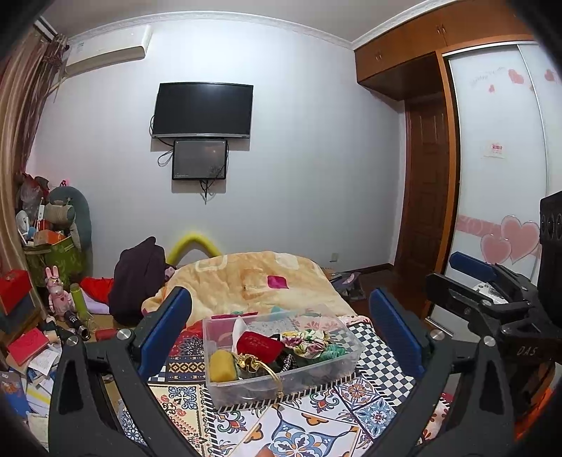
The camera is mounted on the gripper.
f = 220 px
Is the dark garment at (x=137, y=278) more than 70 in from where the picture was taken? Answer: no
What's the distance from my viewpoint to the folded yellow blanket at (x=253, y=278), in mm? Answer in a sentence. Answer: In camera coordinates, the folded yellow blanket at (x=253, y=278) has a depth of 876 mm.
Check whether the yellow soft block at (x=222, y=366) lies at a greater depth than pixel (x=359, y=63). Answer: no
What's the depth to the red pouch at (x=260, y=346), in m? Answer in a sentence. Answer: In camera coordinates, the red pouch at (x=260, y=346) has a depth of 0.299 m.
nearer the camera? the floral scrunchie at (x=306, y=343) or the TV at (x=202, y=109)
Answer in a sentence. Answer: Of the floral scrunchie at (x=306, y=343) and the TV at (x=202, y=109), the one in front from the camera's view is the floral scrunchie.
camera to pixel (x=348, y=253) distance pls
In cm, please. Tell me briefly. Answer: In camera coordinates, pixel (x=348, y=253) has a depth of 213.5 cm.
